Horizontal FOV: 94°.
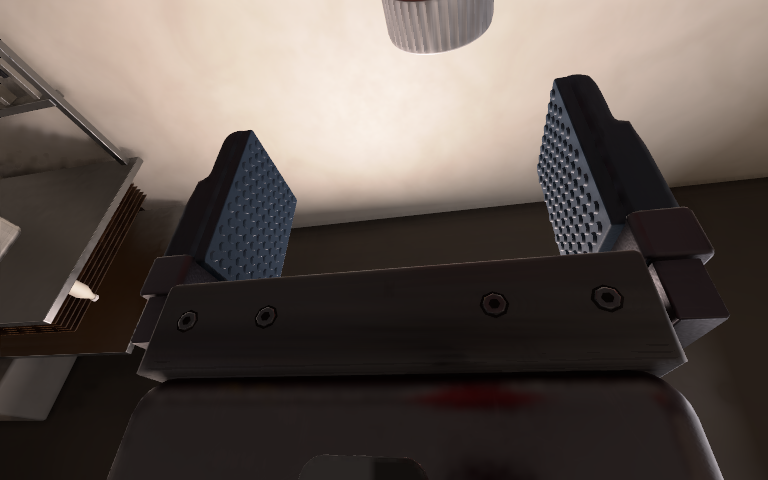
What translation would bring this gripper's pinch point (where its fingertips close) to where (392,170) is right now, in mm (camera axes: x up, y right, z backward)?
(384, 45, -2024)

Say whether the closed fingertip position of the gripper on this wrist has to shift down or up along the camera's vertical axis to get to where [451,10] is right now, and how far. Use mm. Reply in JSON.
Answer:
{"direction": "up", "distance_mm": 33}

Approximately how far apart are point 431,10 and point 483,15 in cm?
1.8

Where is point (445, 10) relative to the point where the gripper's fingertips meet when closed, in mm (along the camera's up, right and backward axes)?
(33, 11, 27)

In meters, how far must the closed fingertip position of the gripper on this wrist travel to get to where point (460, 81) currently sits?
1.723

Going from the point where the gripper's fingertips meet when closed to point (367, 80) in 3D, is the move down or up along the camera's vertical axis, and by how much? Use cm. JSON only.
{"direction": "up", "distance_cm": 71.0}

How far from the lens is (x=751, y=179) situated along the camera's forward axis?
2.116 metres

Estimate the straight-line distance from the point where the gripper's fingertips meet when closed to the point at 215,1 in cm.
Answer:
170.9

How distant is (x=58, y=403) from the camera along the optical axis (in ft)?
7.470

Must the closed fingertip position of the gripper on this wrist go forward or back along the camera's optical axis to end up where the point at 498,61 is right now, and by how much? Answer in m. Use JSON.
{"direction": "forward", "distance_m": 1.451}

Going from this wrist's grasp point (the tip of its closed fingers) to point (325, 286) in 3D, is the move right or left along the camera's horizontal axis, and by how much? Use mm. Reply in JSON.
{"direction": "left", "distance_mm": 18}

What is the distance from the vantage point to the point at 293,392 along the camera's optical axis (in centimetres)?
6.1

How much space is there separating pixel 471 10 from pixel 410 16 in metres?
0.017

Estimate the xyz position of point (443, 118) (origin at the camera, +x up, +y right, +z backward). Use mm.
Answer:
(620, 304, -1834)

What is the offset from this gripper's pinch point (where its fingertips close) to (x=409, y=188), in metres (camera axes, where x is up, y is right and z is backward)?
(0.295, 0.156, -2.151)

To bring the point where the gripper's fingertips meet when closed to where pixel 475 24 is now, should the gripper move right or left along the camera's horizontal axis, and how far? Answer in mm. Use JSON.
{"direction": "right", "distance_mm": 21}

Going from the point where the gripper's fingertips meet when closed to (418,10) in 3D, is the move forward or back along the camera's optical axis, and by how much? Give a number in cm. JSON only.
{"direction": "back", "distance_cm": 2.6}

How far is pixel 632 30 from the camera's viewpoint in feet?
4.776

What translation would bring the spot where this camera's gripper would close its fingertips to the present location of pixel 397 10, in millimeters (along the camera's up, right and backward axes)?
(35, -2, 22)
